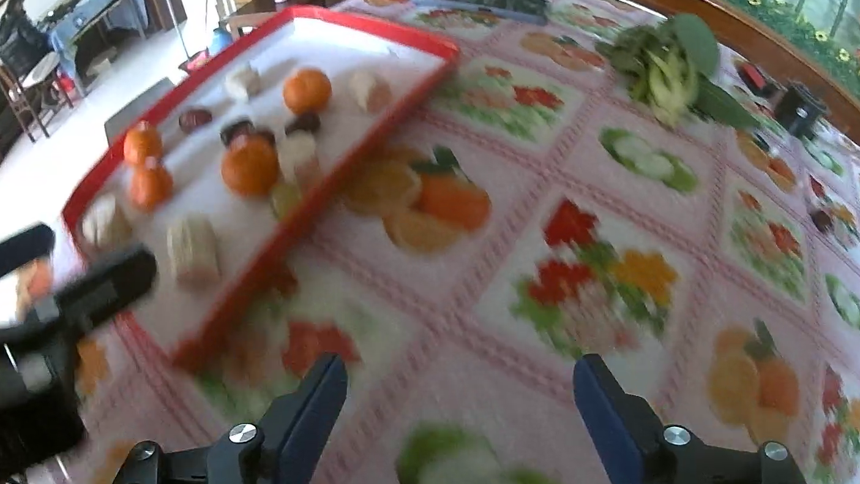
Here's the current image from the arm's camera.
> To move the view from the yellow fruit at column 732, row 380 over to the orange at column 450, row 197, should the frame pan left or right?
left
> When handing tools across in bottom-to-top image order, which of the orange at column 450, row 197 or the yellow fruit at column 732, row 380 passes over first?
the yellow fruit
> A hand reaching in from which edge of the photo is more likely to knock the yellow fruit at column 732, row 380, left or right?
right
